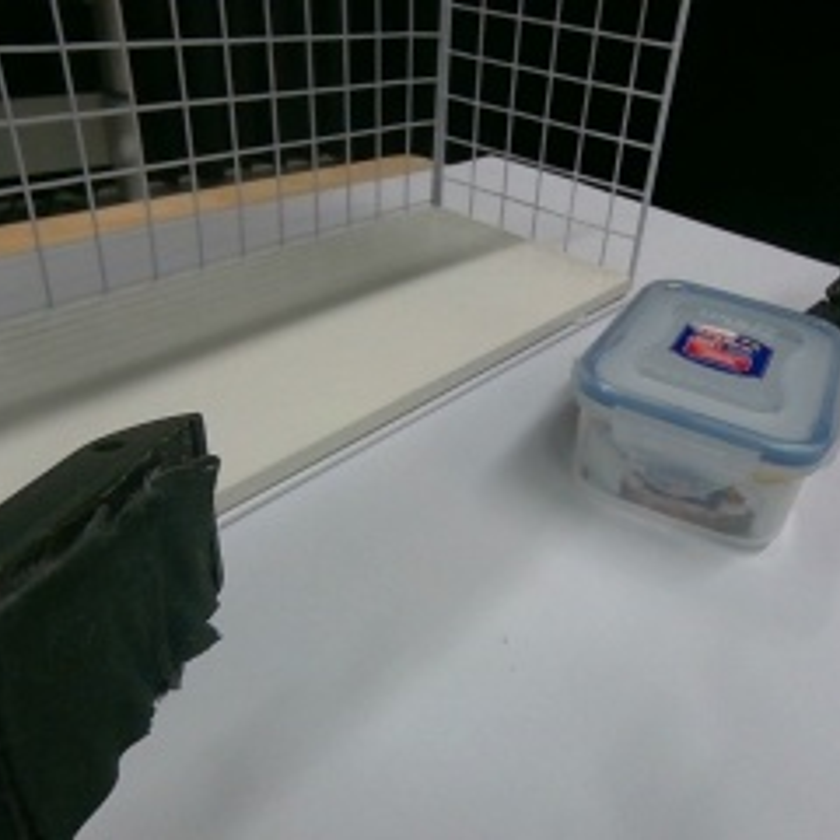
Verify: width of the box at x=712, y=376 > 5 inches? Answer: no
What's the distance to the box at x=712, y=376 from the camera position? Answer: That's 0.280 meters.
